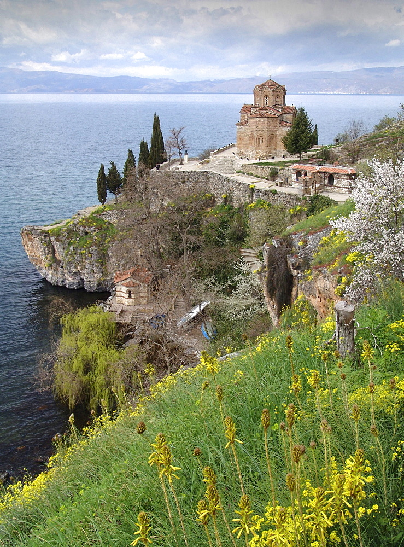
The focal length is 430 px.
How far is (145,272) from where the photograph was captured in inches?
1029

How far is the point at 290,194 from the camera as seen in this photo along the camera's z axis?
2648cm

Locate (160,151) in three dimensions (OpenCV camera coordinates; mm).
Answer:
(-3740, -11094, 39062)

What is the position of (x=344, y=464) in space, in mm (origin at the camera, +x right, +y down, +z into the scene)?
(1232, 1652, 3713)

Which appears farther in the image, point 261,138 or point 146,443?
point 261,138

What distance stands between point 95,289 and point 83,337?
35.7 feet

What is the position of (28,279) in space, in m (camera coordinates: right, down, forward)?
(-13.13, 0.43, 32.34)

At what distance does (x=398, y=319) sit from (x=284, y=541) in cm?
439

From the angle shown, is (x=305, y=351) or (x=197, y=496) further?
(x=305, y=351)

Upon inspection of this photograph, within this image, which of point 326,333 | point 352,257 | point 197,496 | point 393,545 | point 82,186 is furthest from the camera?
point 82,186

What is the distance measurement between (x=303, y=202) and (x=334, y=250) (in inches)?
516

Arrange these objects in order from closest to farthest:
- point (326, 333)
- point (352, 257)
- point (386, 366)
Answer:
1. point (386, 366)
2. point (326, 333)
3. point (352, 257)

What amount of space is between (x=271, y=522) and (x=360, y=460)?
1.23 m

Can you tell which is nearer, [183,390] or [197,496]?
[197,496]

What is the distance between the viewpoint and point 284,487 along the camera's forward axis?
368cm

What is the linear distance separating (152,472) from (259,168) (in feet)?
100

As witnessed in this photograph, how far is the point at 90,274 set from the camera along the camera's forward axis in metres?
31.0

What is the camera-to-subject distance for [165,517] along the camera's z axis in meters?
3.90

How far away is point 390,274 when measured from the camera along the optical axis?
30.9 feet

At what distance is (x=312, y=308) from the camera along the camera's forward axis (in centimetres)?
1303

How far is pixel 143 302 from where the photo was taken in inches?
1011

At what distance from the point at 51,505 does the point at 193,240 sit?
2166 centimetres

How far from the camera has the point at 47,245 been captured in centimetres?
3152
